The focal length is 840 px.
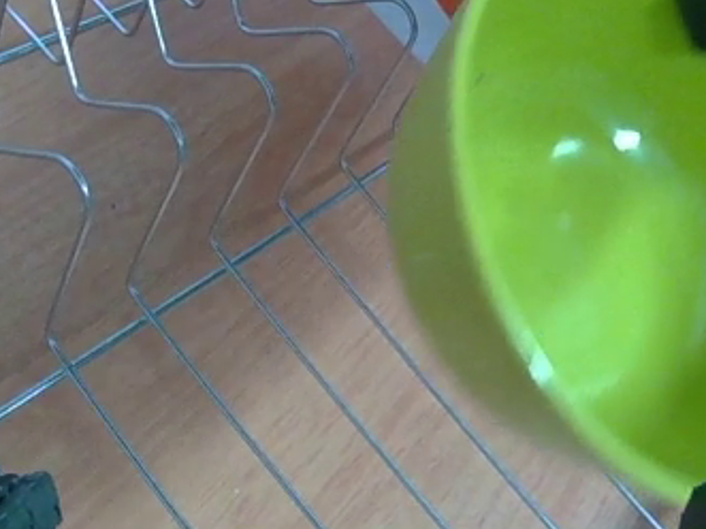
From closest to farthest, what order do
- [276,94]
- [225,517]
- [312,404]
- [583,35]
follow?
1. [583,35]
2. [225,517]
3. [312,404]
4. [276,94]

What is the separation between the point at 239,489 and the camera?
0.269m

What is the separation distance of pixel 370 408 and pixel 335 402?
0.013 m

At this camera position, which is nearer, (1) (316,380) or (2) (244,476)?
(2) (244,476)

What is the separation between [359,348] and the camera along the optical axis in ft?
0.999

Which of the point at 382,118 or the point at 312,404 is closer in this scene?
the point at 312,404

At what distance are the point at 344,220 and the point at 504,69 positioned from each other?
0.157 meters

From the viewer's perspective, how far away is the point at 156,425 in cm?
27.0

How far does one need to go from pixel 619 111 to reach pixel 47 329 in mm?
188

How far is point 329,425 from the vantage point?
288 mm

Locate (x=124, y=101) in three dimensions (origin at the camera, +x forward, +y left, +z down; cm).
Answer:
(32.4, 8.9, -6.4)

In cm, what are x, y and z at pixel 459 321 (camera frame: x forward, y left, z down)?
(13.3, -1.7, 0.9)

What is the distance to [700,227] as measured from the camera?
0.199 metres

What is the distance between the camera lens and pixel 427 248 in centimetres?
13.5

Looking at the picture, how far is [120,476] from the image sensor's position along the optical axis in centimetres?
26.0

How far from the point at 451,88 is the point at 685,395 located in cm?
9.8

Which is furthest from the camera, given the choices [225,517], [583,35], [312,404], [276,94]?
[276,94]

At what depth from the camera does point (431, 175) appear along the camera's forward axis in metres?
0.131

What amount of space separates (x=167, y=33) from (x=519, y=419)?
26.4 cm

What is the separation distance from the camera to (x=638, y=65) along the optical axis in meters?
0.189

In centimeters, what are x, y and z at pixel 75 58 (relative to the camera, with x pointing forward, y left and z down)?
(32.7, 10.9, -8.1)

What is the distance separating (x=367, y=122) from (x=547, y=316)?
7.61 inches

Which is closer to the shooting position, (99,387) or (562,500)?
(99,387)
